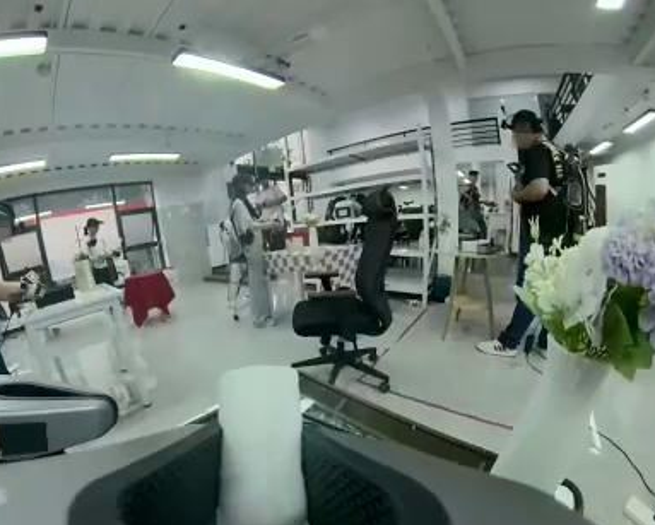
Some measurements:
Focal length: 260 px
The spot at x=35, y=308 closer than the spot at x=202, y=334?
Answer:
Yes
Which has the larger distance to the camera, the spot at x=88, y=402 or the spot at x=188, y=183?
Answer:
The spot at x=188, y=183 is the more distant one.
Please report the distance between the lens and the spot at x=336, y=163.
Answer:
I'd say 3.66 m.
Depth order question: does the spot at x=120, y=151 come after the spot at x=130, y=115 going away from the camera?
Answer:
Yes
